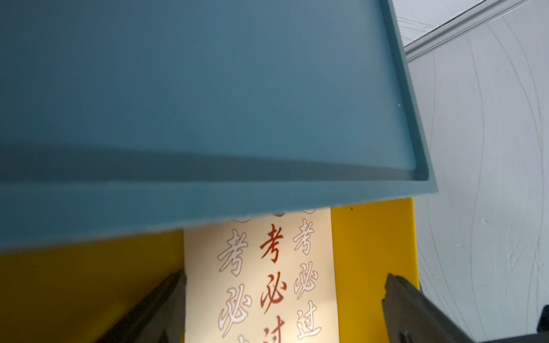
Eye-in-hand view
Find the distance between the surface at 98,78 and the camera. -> 0.042 m
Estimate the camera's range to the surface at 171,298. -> 0.088 m
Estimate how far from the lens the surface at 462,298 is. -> 0.529 m
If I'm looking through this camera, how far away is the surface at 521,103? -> 0.416 m
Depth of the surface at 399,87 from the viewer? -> 0.106 m
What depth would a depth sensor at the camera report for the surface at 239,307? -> 0.112 m
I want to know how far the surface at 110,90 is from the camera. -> 0.043 m
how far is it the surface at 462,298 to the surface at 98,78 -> 0.731 m
